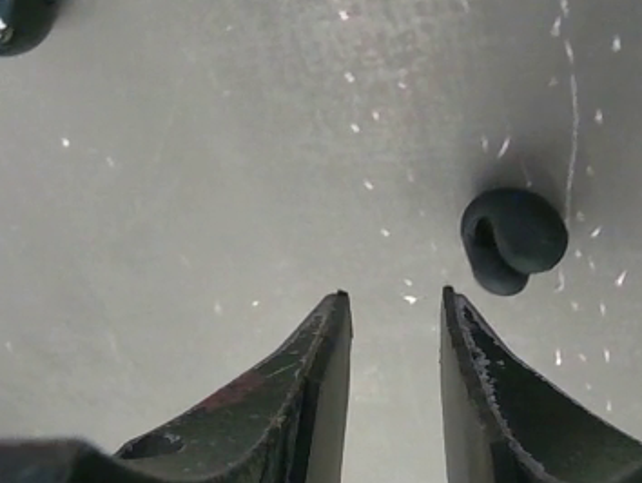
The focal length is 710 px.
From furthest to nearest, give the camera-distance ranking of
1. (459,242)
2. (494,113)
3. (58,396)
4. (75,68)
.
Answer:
(58,396)
(75,68)
(459,242)
(494,113)

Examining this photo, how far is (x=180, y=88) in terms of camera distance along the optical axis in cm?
18.3

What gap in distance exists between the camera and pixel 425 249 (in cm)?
17.7

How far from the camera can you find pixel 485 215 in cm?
15.4

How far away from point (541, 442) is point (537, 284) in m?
0.10

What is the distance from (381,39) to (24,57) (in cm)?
10.9

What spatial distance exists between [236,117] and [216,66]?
0.01m

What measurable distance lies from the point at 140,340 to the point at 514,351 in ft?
0.47

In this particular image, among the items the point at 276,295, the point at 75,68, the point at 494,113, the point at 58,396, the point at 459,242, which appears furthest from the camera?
the point at 58,396

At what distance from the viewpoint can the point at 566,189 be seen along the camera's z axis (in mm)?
147

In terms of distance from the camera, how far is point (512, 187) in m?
0.15

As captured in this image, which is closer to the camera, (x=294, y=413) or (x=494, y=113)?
(x=294, y=413)

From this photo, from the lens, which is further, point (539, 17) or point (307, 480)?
point (539, 17)

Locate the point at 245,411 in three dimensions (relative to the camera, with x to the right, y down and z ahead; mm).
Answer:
(-9, 20, 88)

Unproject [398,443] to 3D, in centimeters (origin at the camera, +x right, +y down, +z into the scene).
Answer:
(2.6, 6.7, 23.7)

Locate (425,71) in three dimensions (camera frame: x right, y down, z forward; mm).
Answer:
(22, -36, 146)

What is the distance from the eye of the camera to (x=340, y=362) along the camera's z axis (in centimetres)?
13.0

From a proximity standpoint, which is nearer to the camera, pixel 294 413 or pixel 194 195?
pixel 294 413

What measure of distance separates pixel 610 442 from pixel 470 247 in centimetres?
8.9

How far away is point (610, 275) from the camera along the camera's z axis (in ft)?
0.51

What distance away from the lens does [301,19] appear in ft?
0.50

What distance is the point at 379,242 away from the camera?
0.18 metres

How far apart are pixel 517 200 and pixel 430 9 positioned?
44mm
